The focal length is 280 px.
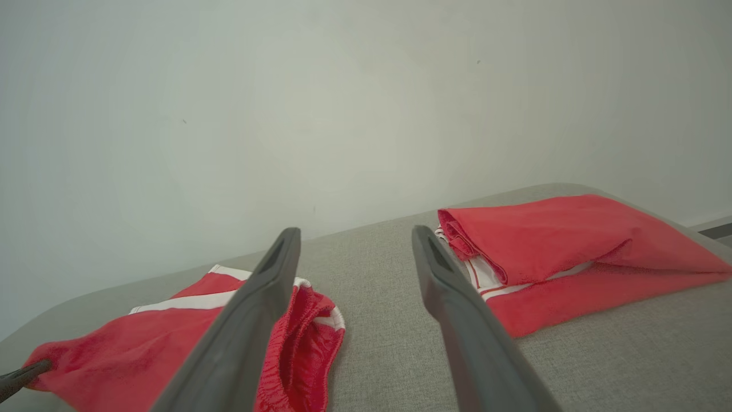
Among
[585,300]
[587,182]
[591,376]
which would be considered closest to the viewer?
[591,376]

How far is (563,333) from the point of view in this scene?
210 mm

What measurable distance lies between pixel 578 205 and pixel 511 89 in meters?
0.315

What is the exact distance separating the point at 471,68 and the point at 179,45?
1.749 ft

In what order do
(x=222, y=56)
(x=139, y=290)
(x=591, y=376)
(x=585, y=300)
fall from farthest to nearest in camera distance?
(x=222, y=56) → (x=139, y=290) → (x=585, y=300) → (x=591, y=376)

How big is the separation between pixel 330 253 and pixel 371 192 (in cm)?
24.6

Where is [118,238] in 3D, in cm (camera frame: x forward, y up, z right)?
(65.3, -2.7, -58.8)

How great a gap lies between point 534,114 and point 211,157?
0.654m

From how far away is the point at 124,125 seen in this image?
552 millimetres

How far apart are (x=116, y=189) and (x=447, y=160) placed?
0.722 metres

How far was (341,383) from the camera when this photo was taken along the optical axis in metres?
0.216

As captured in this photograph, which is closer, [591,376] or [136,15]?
[591,376]

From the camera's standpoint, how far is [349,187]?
0.604 m

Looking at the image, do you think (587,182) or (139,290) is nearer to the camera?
(139,290)

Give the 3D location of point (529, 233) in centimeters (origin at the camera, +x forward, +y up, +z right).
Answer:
(26.7, -0.6, 15.7)

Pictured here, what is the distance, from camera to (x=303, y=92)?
0.529 metres

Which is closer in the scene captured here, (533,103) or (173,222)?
(533,103)

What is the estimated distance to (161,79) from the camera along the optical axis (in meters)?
0.520

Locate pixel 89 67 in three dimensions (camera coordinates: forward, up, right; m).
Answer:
(0.509, 0.304, -0.527)

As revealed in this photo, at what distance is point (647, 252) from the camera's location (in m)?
0.222

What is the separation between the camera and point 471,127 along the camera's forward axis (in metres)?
0.554

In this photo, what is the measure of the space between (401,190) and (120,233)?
0.664m

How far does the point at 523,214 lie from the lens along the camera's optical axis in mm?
312
